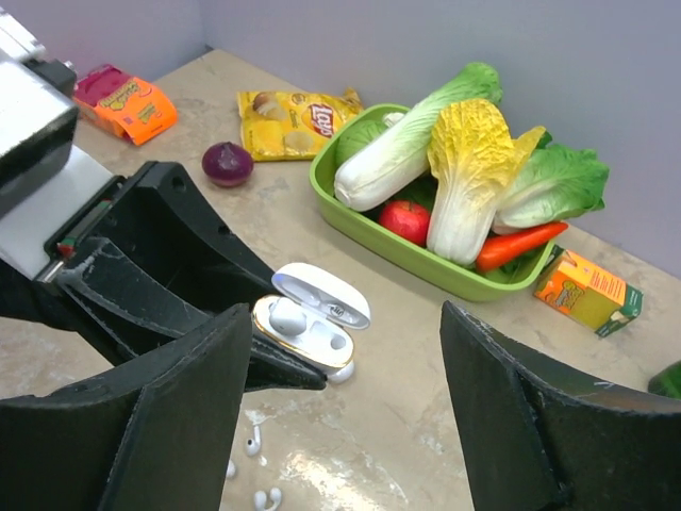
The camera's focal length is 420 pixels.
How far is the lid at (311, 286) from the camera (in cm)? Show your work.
Actual span ≈ 4.9 cm
Edge pixels: (280, 269), (369, 318)
Span in pixels = √((369 - 280)² + (318 - 269)²) = 102 px
Depth = focal length · actual span / span in pixels = 420 · 4.9 / 102 = 20.2 cm
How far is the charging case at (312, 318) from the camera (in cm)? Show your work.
Actual span ≈ 4.1 cm
Edge pixels: (292, 351), (338, 278)
Span in pixels = √((338 - 292)² + (351 - 278)²) = 86 px
Depth = focal length · actual span / span in pixels = 420 · 4.1 / 86 = 20.0 cm
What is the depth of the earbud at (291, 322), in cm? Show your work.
Actual span ≈ 1.9 cm
Edge pixels: (273, 304), (302, 332)
Span in pixels = √((302 - 273)² + (332 - 304)²) = 40 px
Depth = focal length · actual span / span in pixels = 420 · 1.9 / 40 = 19.9 cm
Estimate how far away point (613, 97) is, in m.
0.573
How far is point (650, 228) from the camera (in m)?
0.666
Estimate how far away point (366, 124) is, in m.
0.629
